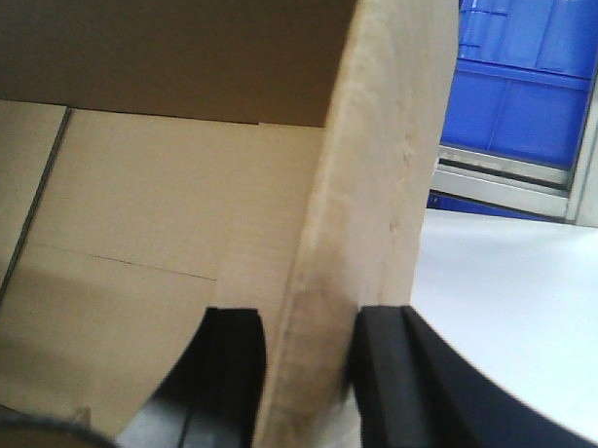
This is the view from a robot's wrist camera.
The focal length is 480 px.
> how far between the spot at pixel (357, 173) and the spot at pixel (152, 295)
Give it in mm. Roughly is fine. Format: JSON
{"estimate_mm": 304}
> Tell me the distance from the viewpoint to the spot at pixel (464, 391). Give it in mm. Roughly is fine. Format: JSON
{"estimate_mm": 75}
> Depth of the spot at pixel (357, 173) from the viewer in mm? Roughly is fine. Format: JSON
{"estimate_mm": 101}
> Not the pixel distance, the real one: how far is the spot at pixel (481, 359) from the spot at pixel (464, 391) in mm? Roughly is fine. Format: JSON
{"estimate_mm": 538}
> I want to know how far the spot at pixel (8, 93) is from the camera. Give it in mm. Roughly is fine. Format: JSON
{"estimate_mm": 432}
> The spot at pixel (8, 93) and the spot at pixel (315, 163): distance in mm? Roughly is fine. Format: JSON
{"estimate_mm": 294}
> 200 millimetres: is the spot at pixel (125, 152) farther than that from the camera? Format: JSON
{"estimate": true}
